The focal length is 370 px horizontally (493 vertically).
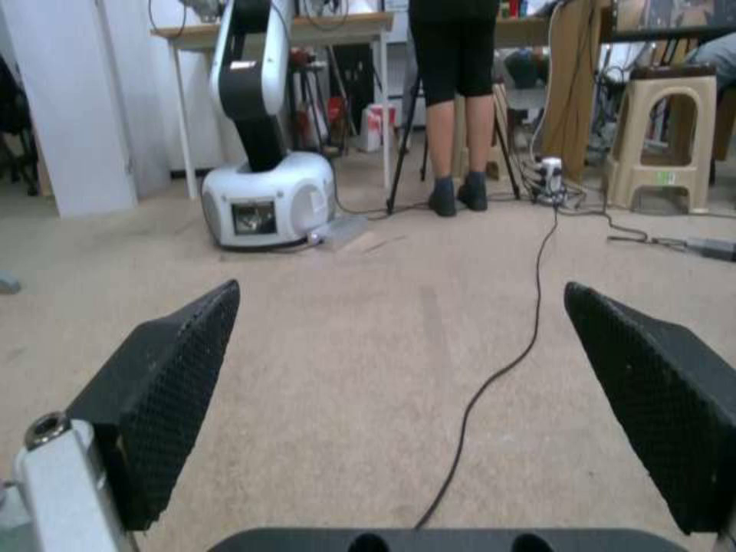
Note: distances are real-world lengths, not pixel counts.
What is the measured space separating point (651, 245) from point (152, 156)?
8.060 ft

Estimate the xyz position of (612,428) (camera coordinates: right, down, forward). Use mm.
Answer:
(417, 200, 651)

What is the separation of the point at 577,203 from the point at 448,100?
718mm

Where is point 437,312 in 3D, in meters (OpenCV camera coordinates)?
(0.176, 0.075, 1.005)

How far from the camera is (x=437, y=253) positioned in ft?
4.333

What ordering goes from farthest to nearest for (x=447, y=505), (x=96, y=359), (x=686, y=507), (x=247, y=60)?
(x=247, y=60) → (x=96, y=359) → (x=447, y=505) → (x=686, y=507)

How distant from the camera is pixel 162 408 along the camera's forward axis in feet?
0.268

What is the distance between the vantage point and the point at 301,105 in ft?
8.065

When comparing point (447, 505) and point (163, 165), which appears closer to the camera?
point (447, 505)

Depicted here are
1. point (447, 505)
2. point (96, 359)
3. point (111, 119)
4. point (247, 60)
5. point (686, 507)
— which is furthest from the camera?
point (111, 119)

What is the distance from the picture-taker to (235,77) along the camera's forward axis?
1259 millimetres

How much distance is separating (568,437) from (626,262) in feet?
2.570

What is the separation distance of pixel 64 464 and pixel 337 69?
10.931 ft

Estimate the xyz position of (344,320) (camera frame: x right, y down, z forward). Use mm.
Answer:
(-69, 88, 984)

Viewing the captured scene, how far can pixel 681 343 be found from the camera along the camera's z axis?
0.092 m

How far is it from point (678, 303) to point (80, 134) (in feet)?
8.016

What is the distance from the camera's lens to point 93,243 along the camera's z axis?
1.524 m

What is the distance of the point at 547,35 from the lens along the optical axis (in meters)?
2.182

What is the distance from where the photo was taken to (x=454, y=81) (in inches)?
59.30

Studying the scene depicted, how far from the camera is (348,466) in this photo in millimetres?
618

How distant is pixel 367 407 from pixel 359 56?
9.531 ft

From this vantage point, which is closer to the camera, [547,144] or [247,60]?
[247,60]
